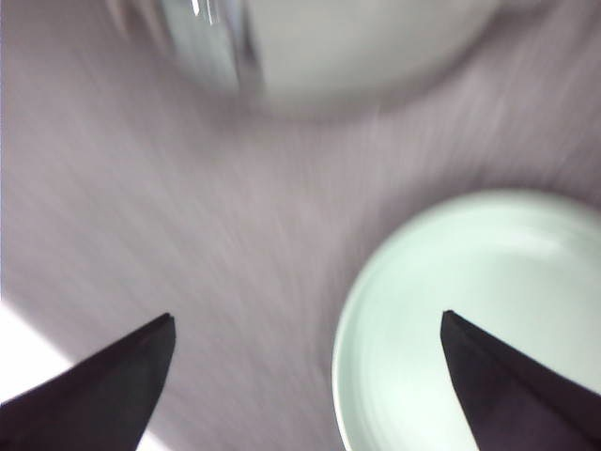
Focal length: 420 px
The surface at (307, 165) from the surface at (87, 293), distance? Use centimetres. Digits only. 17.2
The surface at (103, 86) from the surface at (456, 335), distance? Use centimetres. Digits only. 29.9
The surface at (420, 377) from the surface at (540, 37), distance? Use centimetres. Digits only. 23.9
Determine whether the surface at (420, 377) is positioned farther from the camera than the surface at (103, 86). No.
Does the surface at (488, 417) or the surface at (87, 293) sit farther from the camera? surface at (87, 293)
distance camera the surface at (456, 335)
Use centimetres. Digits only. 11.3
